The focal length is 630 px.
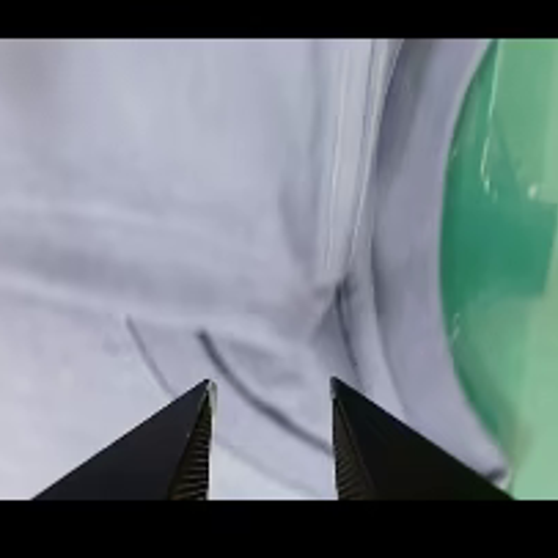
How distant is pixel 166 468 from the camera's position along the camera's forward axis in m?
0.117

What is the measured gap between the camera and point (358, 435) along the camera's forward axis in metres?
0.143

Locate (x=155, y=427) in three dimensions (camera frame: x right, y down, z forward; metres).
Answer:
(-0.026, 0.032, 0.131)

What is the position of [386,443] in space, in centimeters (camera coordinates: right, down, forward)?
(2.2, 3.4, 12.9)

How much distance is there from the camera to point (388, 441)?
130 millimetres

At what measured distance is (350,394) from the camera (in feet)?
0.526

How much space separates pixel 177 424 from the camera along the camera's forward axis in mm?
134

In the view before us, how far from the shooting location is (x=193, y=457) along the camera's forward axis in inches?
5.43

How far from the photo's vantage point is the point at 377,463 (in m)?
0.130

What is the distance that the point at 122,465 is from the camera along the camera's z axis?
112mm

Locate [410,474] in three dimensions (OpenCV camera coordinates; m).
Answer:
(0.024, 0.036, 0.116)

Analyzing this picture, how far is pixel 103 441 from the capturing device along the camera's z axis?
0.791 ft
